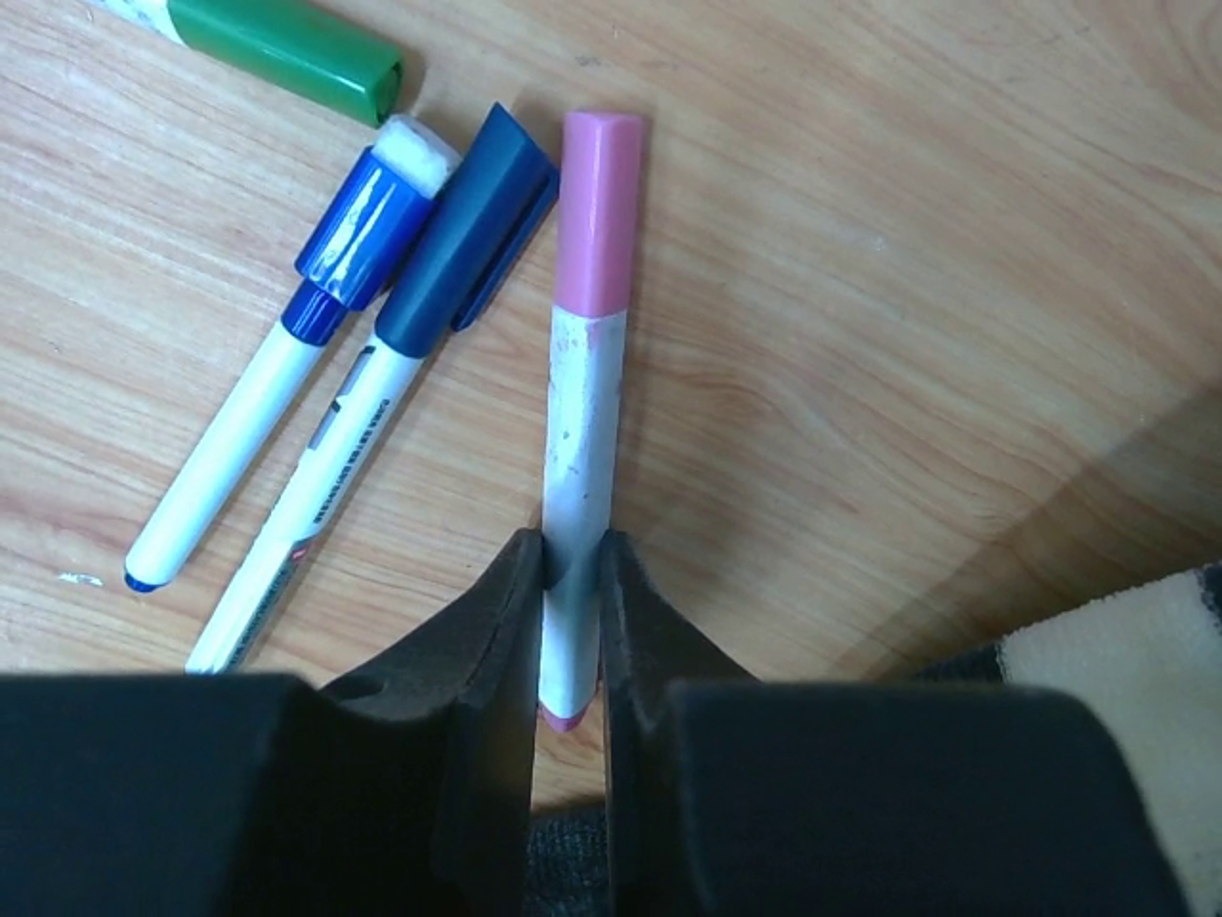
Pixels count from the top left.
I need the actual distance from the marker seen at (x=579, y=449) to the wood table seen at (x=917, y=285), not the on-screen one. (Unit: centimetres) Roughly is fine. Close to 6 cm.
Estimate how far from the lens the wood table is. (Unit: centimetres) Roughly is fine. The depth is 13 cm.
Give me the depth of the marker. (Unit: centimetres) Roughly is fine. About 13 cm.
